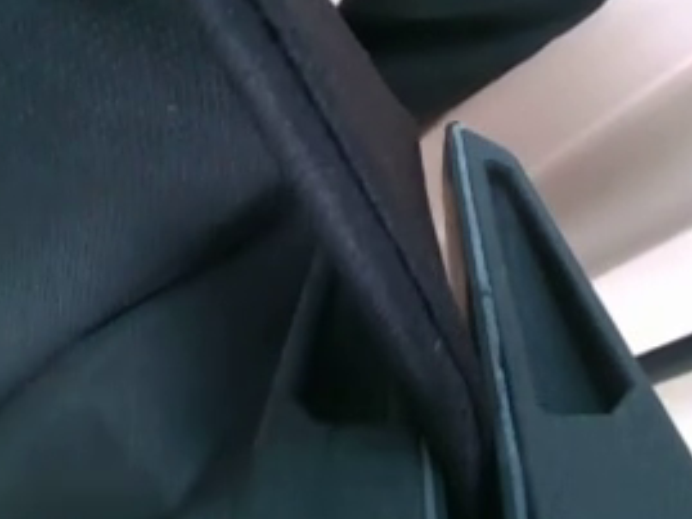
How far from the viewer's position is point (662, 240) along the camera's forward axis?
725 mm

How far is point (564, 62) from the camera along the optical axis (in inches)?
27.83

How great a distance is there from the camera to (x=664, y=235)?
721 mm

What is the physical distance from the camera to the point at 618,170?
0.72 metres

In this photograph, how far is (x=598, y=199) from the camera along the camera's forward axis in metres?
0.75

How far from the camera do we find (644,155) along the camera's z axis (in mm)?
696

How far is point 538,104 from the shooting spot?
0.74 meters

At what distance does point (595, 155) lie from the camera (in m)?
0.73

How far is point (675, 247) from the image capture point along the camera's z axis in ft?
2.36
